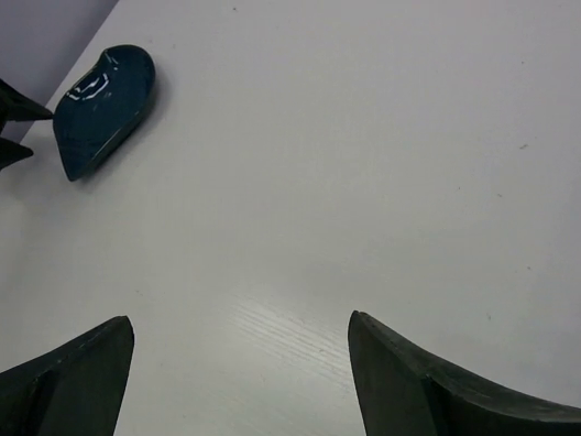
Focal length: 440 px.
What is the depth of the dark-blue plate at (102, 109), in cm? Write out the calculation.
True span ≈ 17.6 cm
Edges: (60, 155), (149, 56)
Span in pixels = √((149 − 60)² + (155 − 56)²) = 133 px
Depth = focal length × true span ÷ span in pixels = 440 × 17.6 ÷ 133 = 58.2 cm
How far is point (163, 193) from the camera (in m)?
0.505
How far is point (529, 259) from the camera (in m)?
0.332
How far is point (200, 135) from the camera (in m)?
0.519
